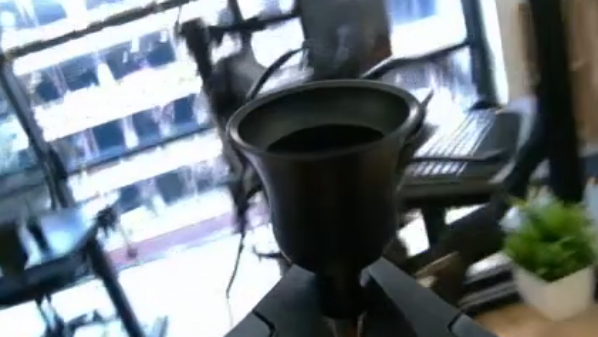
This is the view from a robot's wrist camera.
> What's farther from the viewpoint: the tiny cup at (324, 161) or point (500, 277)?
Point (500, 277) is further away.
